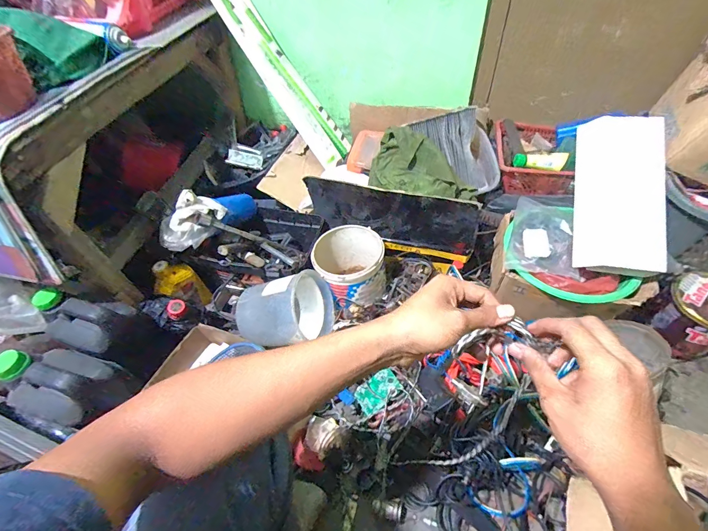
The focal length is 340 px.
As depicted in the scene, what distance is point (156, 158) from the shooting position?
0.897 m

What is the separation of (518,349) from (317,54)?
990 millimetres

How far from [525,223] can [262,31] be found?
823 mm

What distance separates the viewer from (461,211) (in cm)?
80.0

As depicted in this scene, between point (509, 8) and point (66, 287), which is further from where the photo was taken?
point (509, 8)

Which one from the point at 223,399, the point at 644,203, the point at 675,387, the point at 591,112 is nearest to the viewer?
the point at 223,399

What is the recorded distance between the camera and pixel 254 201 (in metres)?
1.007

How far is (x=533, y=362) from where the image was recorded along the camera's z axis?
12.27 inches

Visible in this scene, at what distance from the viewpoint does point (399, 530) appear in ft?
2.163

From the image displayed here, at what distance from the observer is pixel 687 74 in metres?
0.750

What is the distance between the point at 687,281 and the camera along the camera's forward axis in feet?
2.490

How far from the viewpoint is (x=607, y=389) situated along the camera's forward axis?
255 mm

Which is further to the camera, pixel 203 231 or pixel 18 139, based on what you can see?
pixel 203 231

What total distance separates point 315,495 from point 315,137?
916mm

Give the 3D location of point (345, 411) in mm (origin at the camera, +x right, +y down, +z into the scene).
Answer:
(-20, 333, 778)

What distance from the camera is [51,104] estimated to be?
602mm

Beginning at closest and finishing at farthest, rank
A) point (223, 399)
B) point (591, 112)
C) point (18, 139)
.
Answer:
point (223, 399), point (18, 139), point (591, 112)

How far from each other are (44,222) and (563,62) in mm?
1216

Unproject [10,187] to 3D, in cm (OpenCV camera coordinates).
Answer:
(-57.6, -13.1, 57.3)

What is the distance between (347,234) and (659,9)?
2.761 ft

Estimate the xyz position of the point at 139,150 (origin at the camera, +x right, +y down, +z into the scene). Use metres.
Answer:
(-0.526, -0.282, 0.836)

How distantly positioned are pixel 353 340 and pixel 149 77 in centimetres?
75.7

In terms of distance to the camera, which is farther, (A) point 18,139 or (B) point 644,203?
(B) point 644,203
